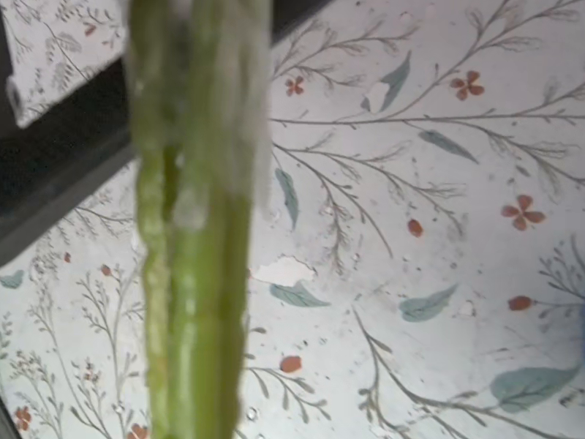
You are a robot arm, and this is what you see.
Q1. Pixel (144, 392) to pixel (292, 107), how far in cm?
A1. 17.5

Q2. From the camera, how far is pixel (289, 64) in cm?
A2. 29.7

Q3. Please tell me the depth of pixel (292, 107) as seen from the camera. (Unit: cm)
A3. 28.9

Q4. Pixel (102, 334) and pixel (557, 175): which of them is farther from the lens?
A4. pixel (102, 334)

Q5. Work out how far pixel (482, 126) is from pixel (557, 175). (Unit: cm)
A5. 3.6

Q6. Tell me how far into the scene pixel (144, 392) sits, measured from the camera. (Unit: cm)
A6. 27.0

